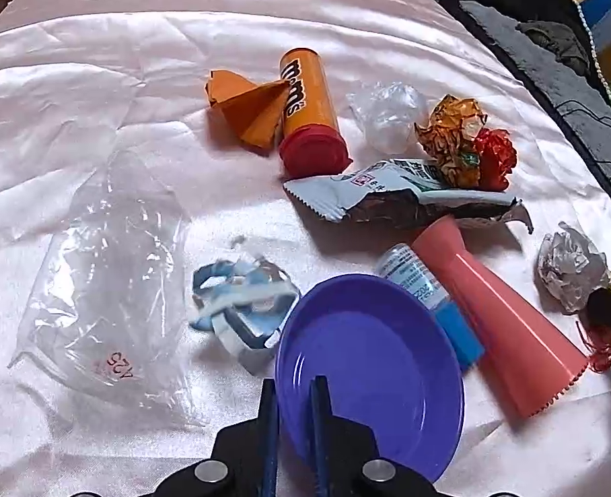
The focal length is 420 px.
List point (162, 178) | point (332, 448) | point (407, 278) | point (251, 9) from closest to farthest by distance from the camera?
1. point (332, 448)
2. point (407, 278)
3. point (162, 178)
4. point (251, 9)

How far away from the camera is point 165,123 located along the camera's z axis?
20.7 cm

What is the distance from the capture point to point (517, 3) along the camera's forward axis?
1.382 meters

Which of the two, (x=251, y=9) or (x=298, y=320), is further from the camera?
(x=251, y=9)

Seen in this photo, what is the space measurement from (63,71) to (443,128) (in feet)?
0.768

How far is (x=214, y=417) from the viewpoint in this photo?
0.127 m

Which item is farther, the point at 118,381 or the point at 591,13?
the point at 591,13

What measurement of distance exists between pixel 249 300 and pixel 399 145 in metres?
0.121

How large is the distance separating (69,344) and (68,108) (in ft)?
0.476

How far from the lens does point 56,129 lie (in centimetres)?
18.8

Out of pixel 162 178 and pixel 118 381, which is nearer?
pixel 118 381

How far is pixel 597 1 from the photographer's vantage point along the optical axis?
113.4 cm

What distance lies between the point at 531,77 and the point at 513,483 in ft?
4.002

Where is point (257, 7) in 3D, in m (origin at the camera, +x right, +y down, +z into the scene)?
(-0.042, -0.219, 0.328)

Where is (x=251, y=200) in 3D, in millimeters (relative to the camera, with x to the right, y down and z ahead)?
(-25, -22, 188)

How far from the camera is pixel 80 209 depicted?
0.163 metres

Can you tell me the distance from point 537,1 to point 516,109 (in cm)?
171.5

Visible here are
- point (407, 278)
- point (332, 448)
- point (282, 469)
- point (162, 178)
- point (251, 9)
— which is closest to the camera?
point (332, 448)

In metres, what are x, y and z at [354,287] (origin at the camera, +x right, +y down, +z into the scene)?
(0.017, 0.013, 0.141)

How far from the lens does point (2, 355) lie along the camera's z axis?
0.387ft

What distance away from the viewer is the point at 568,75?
3.659 ft

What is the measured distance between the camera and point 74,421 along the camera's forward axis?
11.3 centimetres

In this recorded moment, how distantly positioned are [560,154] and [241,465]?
1.157ft
